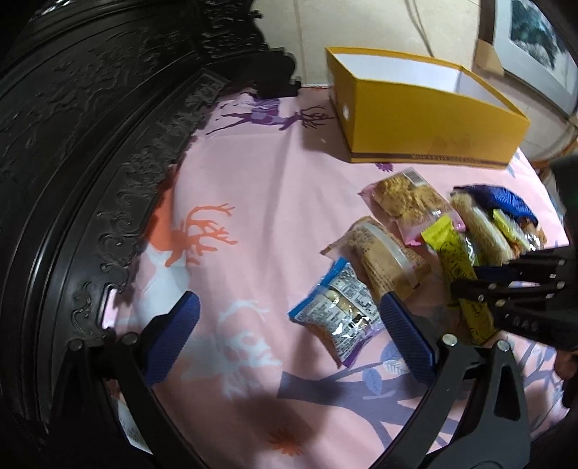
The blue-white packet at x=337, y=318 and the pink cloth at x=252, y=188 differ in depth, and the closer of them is the blue-white packet.
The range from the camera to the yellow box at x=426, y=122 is 8.3in.
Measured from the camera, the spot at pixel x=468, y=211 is 7.1in away.
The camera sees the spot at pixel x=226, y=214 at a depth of 10.2in.
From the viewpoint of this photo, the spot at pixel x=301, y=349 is 6.7in away.
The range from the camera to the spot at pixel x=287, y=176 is 11.0in.
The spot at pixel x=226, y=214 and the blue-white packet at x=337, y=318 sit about 6.8in from each other.
